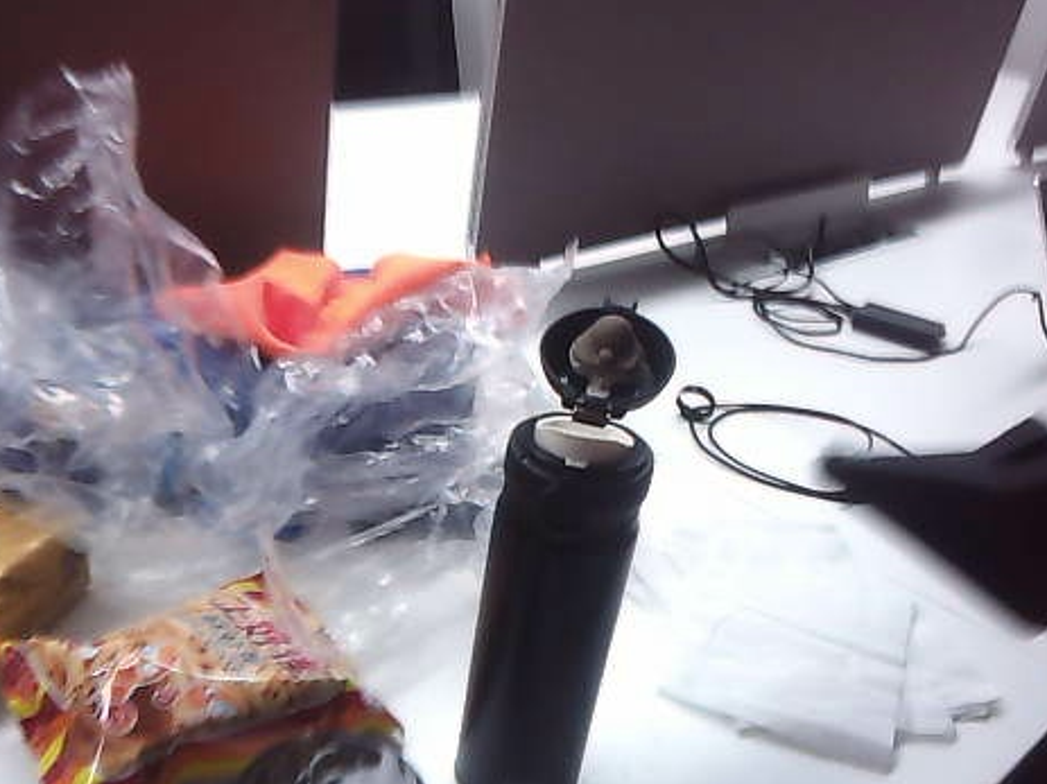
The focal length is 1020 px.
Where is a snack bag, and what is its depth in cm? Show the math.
Pixel: (139, 719)
Edges: (27, 743), (323, 637)
Size in pixels = sqrt((323 - 27)^2 + (743 - 637)^2) = 314 px
Physical size ≈ 15.5 cm
Depth = focal length * physical size / size in pixels = 1020 * 15.5 / 314 = 50.4 cm
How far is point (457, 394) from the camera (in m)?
0.638
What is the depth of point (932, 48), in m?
1.468
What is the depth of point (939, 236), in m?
1.517
